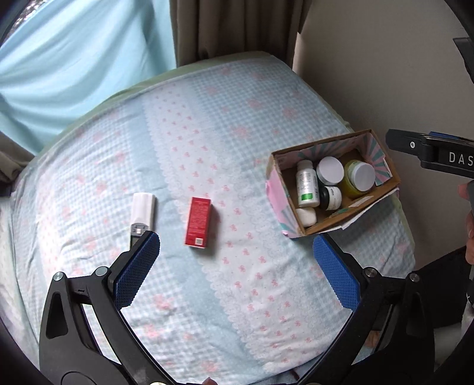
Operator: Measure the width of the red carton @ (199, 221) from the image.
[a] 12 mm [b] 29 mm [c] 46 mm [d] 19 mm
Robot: c
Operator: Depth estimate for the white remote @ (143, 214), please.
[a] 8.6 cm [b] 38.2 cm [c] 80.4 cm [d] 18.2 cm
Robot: b
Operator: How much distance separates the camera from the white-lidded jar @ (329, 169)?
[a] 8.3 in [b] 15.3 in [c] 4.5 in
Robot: b
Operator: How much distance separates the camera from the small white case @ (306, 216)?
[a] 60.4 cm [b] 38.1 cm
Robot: b
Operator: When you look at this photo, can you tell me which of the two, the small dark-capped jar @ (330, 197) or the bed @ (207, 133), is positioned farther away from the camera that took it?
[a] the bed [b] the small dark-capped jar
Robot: a
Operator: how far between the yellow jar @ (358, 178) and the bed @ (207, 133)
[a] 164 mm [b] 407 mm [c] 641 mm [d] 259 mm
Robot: b
